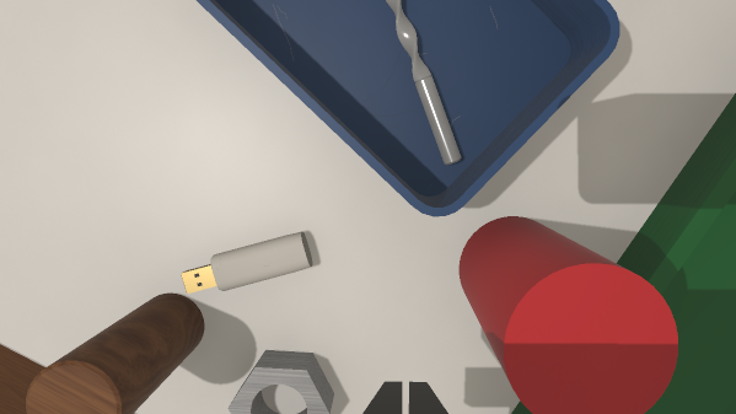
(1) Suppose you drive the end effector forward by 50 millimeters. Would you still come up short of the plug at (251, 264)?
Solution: yes
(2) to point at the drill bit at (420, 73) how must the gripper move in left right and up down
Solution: 5 millimeters right; 82 millimeters up
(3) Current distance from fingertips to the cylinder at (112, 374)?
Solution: 80 millimeters
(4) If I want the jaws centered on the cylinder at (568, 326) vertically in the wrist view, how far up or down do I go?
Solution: 17 millimeters up
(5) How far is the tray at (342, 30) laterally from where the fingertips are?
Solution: 23 millimeters left
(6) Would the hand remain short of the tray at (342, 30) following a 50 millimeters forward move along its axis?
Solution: yes
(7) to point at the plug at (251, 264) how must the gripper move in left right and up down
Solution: 56 millimeters left; 12 millimeters up
